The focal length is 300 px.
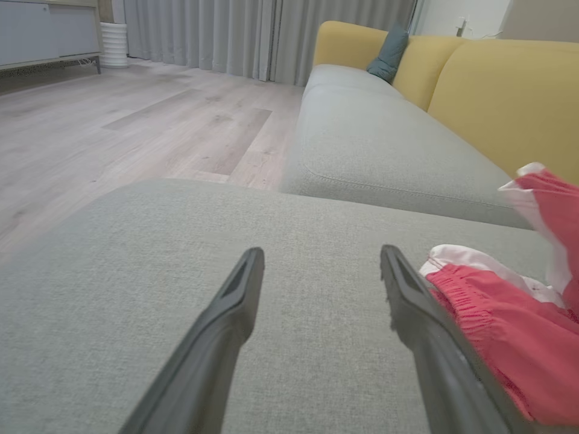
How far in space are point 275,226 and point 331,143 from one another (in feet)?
1.309

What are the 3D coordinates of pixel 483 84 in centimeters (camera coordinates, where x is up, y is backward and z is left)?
(46.9, -97.1, -67.7)

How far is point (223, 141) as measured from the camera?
1.613m

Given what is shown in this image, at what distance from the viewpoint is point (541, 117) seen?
67.0 cm

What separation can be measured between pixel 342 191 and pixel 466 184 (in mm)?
269

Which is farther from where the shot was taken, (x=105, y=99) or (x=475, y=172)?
(x=105, y=99)

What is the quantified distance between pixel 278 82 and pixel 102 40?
1691 mm

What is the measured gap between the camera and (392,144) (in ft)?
2.217

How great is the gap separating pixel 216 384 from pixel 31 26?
2.683 meters

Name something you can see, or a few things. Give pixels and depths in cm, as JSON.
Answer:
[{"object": "yellow backrest", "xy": [568, 102], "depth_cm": 59.8}]

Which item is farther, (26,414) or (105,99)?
(105,99)

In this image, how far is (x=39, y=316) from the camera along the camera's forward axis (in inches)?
8.43

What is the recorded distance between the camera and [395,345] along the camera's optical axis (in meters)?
0.203

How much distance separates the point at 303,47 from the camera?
3.323 m

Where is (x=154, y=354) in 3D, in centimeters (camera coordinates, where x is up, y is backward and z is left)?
(-8.8, -19.1, 8.6)

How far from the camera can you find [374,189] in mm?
558

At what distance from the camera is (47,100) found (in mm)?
1829

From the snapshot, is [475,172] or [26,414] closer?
[26,414]
